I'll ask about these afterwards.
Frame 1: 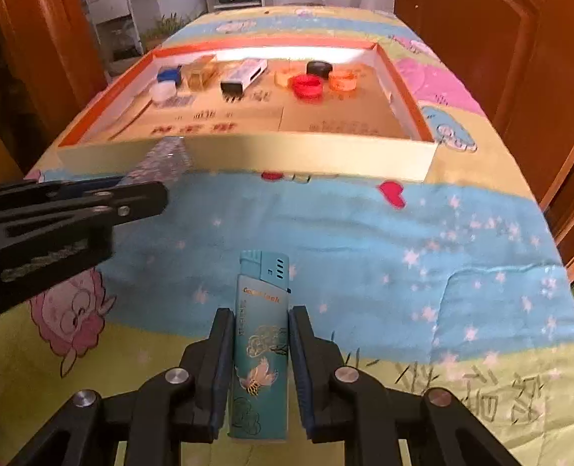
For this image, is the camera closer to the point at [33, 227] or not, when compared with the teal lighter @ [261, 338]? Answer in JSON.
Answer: {"value": true}
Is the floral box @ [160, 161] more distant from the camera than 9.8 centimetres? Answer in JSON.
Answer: {"value": true}
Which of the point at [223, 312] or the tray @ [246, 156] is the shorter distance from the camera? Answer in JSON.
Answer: {"value": "point at [223, 312]"}
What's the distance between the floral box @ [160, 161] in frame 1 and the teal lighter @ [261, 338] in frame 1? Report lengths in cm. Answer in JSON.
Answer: {"value_cm": 11.4}
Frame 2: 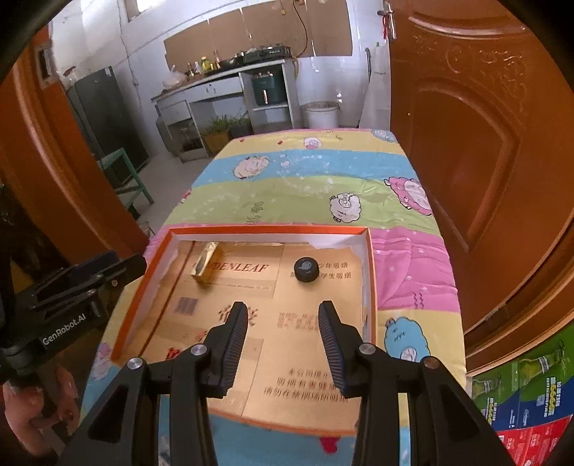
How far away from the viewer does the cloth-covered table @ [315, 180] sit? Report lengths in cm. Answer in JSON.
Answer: {"value_cm": 39.3}
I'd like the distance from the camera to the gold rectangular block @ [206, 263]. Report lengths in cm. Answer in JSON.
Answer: {"value_cm": 27.9}
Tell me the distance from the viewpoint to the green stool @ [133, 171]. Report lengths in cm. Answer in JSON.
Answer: {"value_cm": 127.1}
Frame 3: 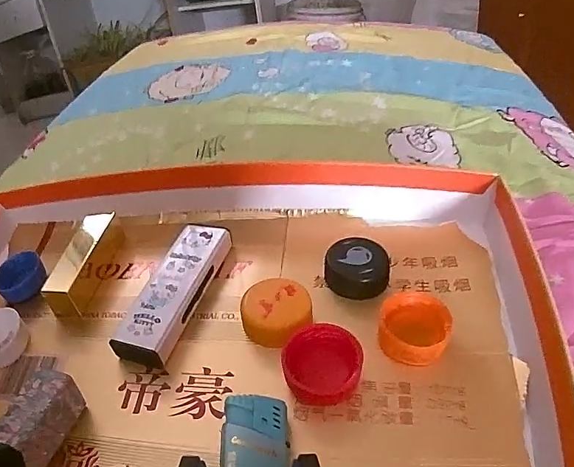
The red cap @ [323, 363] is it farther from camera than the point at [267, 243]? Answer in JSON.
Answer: {"value": false}
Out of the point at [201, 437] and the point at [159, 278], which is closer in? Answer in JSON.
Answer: {"value": "point at [201, 437]"}
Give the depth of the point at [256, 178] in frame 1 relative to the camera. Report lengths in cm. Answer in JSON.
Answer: {"value_cm": 20.9}
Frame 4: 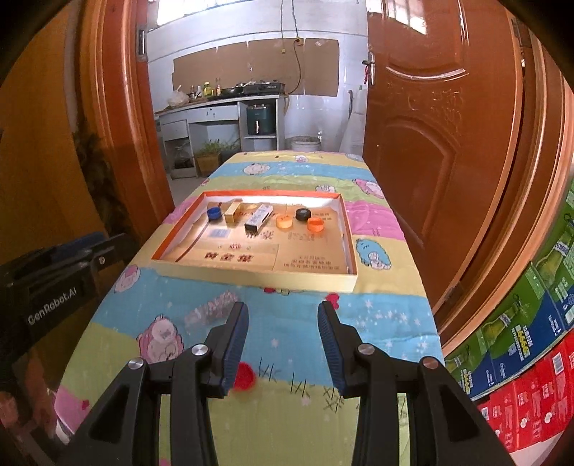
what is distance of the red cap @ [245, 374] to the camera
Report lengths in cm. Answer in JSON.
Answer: {"value_cm": 19.4}
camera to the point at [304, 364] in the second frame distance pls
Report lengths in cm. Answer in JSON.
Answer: {"value_cm": 19.4}
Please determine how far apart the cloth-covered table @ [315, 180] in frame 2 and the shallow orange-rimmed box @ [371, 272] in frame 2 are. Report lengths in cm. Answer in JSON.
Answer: {"value_cm": 23.3}
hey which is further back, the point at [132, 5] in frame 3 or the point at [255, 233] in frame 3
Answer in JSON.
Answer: {"value": "point at [132, 5] in frame 3"}
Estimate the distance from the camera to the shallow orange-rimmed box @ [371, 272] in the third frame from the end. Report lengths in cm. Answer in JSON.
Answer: {"value_cm": 22.3}
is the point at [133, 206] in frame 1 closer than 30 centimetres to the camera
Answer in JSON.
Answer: {"value": true}
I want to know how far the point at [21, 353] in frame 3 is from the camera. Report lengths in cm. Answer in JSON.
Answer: {"value_cm": 18.6}
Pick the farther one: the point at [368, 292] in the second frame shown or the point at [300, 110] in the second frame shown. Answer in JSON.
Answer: {"value": "point at [300, 110] in the second frame shown"}
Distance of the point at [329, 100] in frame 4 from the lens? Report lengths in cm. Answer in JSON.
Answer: {"value_cm": 180.0}
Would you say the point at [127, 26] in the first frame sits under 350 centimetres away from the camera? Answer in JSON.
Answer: {"value": true}
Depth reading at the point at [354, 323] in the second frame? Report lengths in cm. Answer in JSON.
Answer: {"value_cm": 21.3}
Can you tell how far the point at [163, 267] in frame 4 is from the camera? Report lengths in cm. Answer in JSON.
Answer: {"value_cm": 29.3}
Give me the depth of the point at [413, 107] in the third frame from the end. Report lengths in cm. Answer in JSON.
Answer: {"value_cm": 58.3}
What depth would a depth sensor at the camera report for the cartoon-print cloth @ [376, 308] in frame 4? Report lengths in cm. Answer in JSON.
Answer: {"value_cm": 26.1}
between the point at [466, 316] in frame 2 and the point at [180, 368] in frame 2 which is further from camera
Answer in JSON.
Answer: {"value": "point at [466, 316] in frame 2"}
